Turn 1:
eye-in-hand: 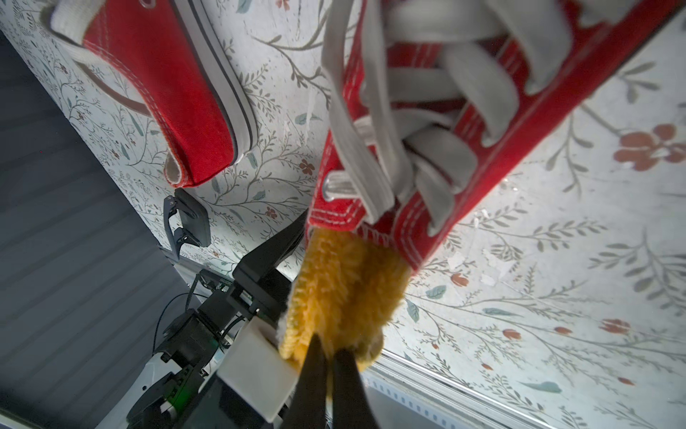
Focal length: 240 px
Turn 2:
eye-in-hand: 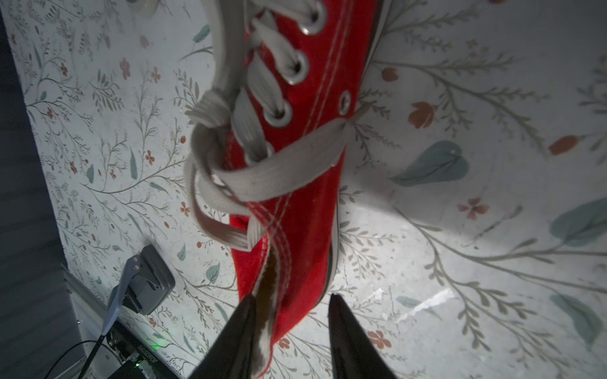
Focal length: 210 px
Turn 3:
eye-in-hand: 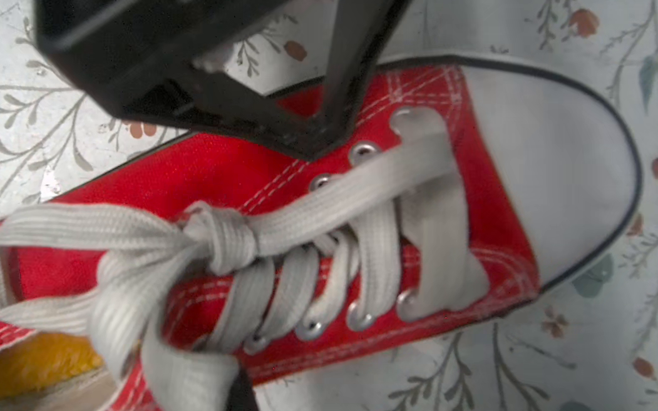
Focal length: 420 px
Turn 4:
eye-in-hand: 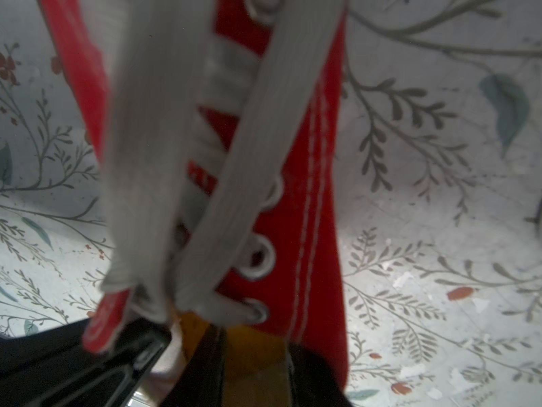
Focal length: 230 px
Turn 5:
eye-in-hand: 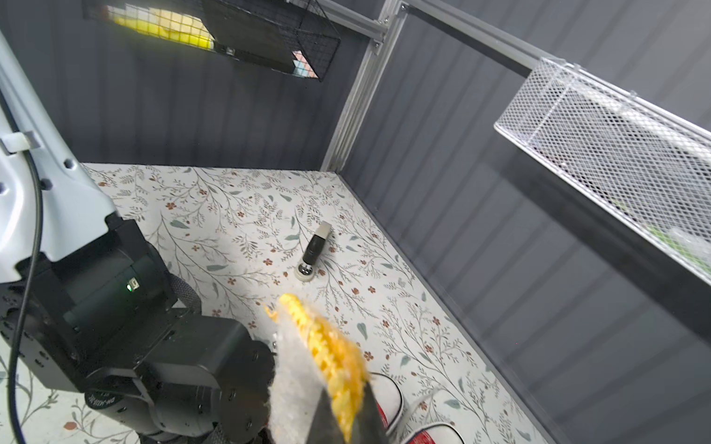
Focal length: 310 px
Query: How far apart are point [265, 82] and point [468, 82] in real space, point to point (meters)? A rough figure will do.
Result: around 0.45 m
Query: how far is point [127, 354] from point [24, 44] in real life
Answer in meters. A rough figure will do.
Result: around 0.56 m
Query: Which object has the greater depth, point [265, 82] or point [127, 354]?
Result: point [265, 82]
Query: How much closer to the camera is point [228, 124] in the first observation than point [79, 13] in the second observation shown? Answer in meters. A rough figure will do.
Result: 0.03 m
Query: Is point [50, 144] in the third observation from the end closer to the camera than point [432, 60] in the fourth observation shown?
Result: no
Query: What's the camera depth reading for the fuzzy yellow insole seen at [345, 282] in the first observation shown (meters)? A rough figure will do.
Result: around 0.08 m
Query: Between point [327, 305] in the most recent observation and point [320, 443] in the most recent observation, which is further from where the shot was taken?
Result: point [327, 305] in the most recent observation
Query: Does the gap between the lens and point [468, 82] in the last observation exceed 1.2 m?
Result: no
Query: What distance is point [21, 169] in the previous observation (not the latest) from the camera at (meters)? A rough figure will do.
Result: around 0.12 m
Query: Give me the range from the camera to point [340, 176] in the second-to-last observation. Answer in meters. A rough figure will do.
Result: around 0.10 m
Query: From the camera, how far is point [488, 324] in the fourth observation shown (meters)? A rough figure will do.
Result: around 0.12 m
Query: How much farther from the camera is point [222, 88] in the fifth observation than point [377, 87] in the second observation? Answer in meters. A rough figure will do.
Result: 0.56 m
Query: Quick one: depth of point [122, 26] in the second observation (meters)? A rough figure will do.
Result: around 0.19 m
